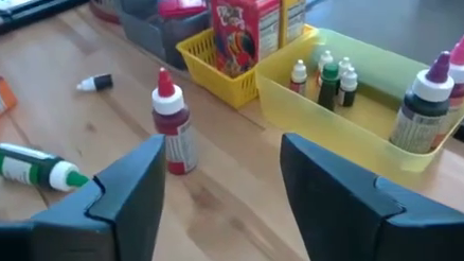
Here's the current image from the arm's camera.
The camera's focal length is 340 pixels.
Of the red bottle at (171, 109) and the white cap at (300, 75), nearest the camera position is the red bottle.
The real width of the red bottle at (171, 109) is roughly 1.3 inches.
